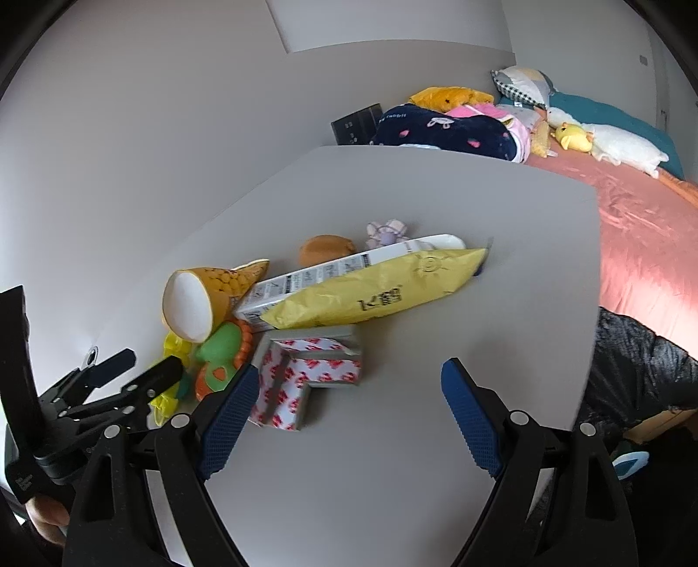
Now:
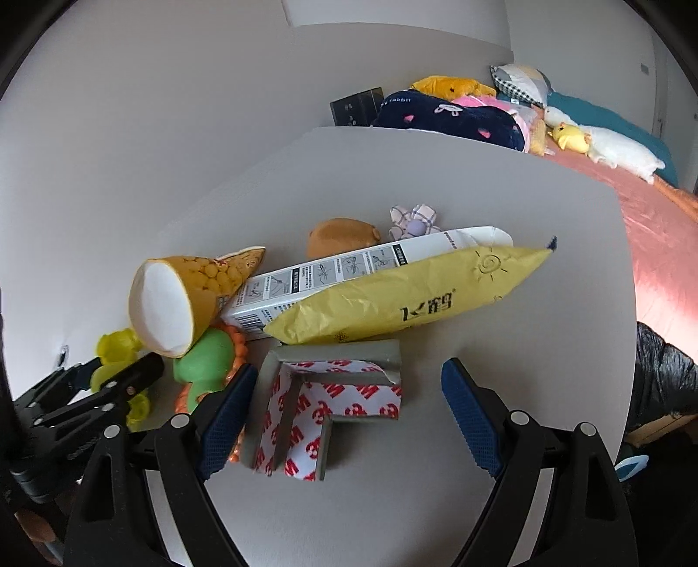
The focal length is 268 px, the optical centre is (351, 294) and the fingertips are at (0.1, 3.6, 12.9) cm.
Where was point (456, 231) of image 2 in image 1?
[414, 240]
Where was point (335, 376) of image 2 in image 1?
[313, 354]
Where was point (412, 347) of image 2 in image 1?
[376, 333]
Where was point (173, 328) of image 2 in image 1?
[196, 321]
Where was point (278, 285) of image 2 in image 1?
[275, 288]
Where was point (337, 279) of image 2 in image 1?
[317, 282]
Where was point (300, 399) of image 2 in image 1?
[288, 371]
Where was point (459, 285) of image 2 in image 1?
[404, 281]
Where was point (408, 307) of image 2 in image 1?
[363, 299]
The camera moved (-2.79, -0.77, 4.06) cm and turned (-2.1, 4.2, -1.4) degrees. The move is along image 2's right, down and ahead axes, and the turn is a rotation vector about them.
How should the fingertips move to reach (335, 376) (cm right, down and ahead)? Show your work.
Match in image 1: (313, 354)
Lens distortion: small
Without the rotation = (313, 354) rotated by (2.1, -4.2, 1.4) degrees = (292, 343)
Shift in x = 292 − 335 = -43 px
Pixels from centre = 292 − 351 = -59 px
Depth = (focal length × move right − pixels from centre × move ahead) / shift = (268 × (-2.79) − (-59) × 4.06) / (-43) = (-747.72 − (-239.54)) / (-43) = -508.18 / (-43) = 11.8 cm
Right of the camera = (x − centre x) × depth / focal length = (335 − 351) × 11.8 / 268 = -0.7 cm
Down from the camera = (y − centre y) × depth / focal length = (376 − 294) × 11.8 / 268 = 3.6 cm
Offset = (right, down, depth) − fingertips = (-0.7, 3.6, 11.8) − (0.1, 3.6, 12.9) = (-0.8, 0.0, -1.1) cm
Would closing now pinch that exact spot? yes
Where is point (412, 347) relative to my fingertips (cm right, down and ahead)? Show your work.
Match in image 1: (376, 333)
Lens distortion: small
Without the rotation = (376, 333) rotated by (2.1, -4.2, 1.4) degrees = (355, 323)
Shift in x = 355 − 412 = -57 px
Pixels from centre = 355 − 351 = 4 px
Depth = (focal length × move right − pixels from centre × move ahead) / shift = (268 × (-2.79) − 4 × 4.06) / (-57) = (-747.72 − 16.24) / (-57) = -763.96 / (-57) = 13.4 cm
Right of the camera = (x − centre x) × depth / focal length = (412 − 351) × 13.4 / 268 = 3.0 cm
Down from the camera = (y − centre y) × depth / focal length = (347 − 294) × 13.4 / 268 = 2.7 cm
Offset = (right, down, depth) − fingertips = (3.0, 2.7, 13.4) − (0.1, 3.6, 12.9) = (2.9, -0.9, 0.5) cm
Would closing now pinch that exact spot? maybe
